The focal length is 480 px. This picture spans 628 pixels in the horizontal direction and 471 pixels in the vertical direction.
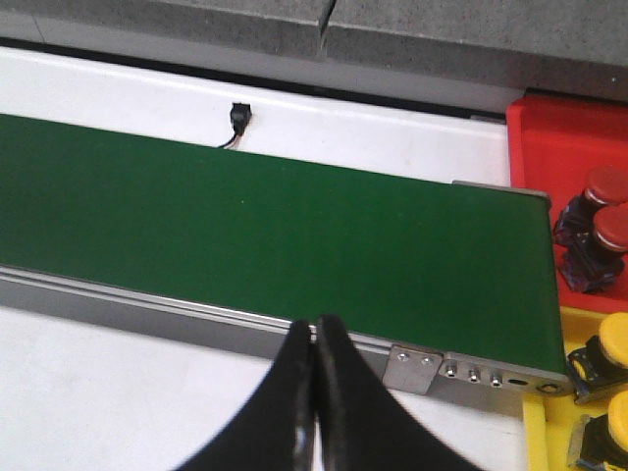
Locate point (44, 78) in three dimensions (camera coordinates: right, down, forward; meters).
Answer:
(-0.328, -0.177, 0.583)

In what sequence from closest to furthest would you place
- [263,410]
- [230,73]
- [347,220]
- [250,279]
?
[263,410] < [250,279] < [347,220] < [230,73]

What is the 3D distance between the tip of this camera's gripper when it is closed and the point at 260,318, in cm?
21.3

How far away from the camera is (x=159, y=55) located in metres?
0.59

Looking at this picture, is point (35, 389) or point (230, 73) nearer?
point (35, 389)

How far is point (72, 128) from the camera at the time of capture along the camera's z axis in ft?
1.41

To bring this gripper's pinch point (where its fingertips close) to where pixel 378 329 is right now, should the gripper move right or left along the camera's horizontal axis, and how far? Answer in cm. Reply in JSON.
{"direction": "right", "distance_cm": 3.9}

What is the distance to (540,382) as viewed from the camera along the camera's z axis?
302 mm

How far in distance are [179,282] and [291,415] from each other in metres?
0.28

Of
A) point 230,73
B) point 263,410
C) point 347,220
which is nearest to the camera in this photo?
point 263,410

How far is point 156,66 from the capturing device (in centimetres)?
60.2

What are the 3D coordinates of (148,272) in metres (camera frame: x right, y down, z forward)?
(-0.120, 0.033, 0.343)

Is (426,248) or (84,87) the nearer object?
(426,248)

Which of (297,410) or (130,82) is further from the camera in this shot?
(130,82)

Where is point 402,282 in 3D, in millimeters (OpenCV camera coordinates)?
(60, 40, 338)

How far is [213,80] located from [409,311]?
1.308 feet

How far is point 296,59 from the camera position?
21.17 inches

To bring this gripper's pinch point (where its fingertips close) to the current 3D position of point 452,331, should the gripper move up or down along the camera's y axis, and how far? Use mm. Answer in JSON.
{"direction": "down", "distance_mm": 38}

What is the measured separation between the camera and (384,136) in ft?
1.74

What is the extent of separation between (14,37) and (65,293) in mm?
447

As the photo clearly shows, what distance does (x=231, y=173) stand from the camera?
1.311 ft

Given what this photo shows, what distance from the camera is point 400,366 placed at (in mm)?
330

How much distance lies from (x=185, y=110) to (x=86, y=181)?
190 millimetres

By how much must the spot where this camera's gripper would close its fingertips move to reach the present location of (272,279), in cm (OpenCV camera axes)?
(-3.3, 0.6, 22.3)

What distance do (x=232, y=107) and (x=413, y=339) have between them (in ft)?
1.13

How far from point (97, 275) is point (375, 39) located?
1.123ft

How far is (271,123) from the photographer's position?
543 mm
